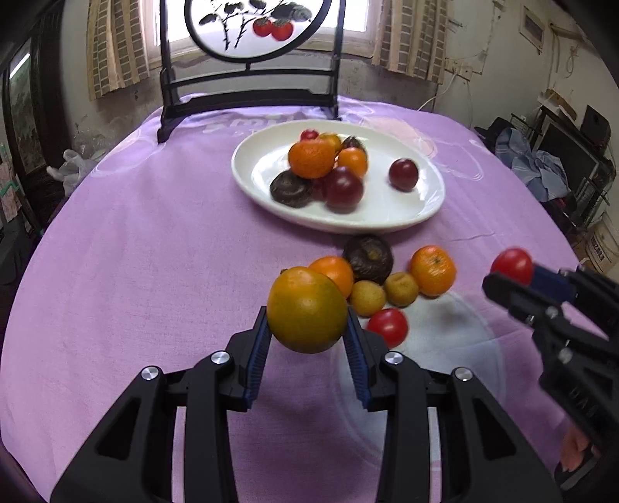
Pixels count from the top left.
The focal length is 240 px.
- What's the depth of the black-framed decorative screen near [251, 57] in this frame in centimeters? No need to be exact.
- 32 centimetres.
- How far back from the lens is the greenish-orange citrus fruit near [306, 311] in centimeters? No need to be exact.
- 9 centimetres.
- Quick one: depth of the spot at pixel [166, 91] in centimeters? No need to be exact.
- 33 centimetres.
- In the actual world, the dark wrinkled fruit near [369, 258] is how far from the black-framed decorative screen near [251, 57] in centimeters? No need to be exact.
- 43 centimetres.
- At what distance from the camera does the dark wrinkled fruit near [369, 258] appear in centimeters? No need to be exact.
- 18 centimetres.
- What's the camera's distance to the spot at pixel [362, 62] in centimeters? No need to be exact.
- 78 centimetres.
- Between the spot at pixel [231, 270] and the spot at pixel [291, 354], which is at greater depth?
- The spot at pixel [231, 270].
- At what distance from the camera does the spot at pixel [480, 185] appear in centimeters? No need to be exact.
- 31 centimetres.
